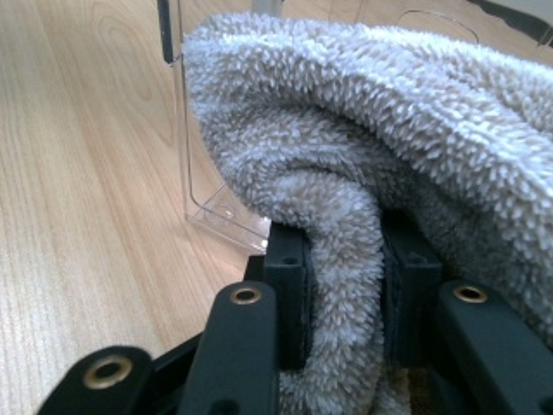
Query: does the spot at pixel (507, 218) exceed 20 cm in distance from the camera
Result: no
Query: nearer the camera? the grey fluffy cloth at pixel (457, 147) or the spot at pixel (184, 289)
Tell me briefly.
Result: Should be the grey fluffy cloth at pixel (457, 147).
Query: What's the depth to the spot at pixel (493, 111), in cm? Tell me briefly.
Result: Depth: 6.7 cm.
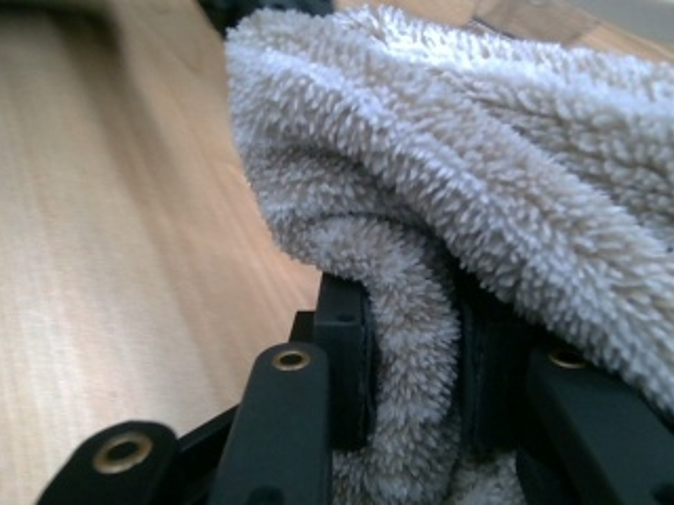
Query: does the spot at pixel (205, 154) exceed 7 cm in distance from the camera
Result: yes
Query: nearer the camera? the spot at pixel (243, 348) or the fluffy beige towel at pixel (554, 177)
Tell me briefly.
Result: Should be the fluffy beige towel at pixel (554, 177).
Query: What's the depth to the spot at pixel (523, 264), in cm? Tell me briefly.
Result: Depth: 6.5 cm.
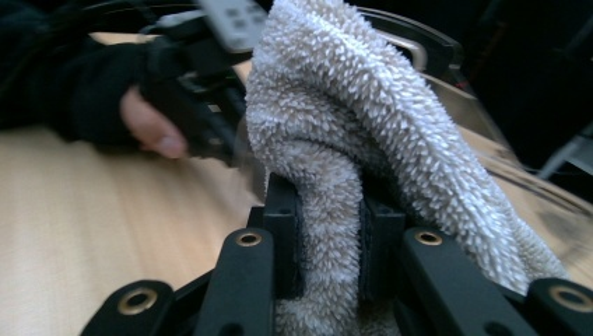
Query: does the spot at pixel (358, 48) exceed 4.5 cm in distance from the camera
Result: yes
Query: nearer the camera? the white fluffy cloth at pixel (364, 140) or the spot at pixel (83, 41)
Tell me briefly.
Result: Should be the white fluffy cloth at pixel (364, 140).
Query: What's the depth to the spot at pixel (574, 237), in cm? Tell me briefly.
Result: Depth: 35.1 cm.
